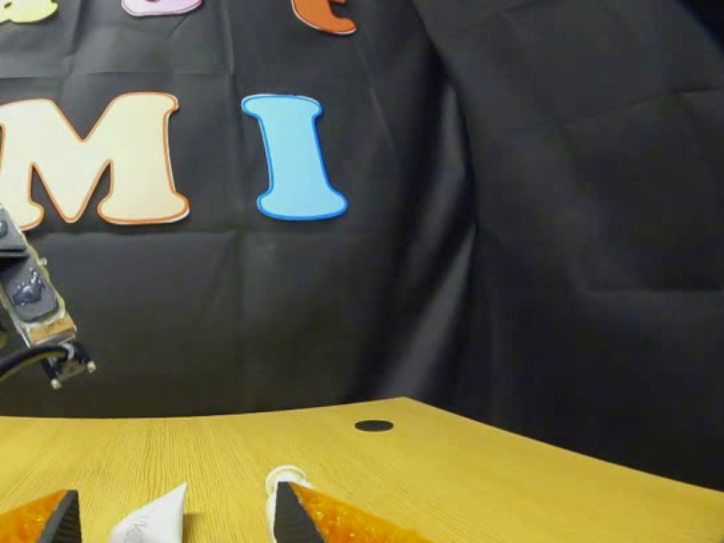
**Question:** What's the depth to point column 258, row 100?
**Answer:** Maybe 87.7 cm.

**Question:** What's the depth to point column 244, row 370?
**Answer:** Maybe 73.7 cm.

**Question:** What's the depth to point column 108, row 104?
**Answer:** Maybe 69.3 cm.

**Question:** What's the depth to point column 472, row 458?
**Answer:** Maybe 46.8 cm.

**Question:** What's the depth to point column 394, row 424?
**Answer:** Maybe 63.6 cm.

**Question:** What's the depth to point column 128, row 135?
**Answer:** Maybe 69.3 cm.

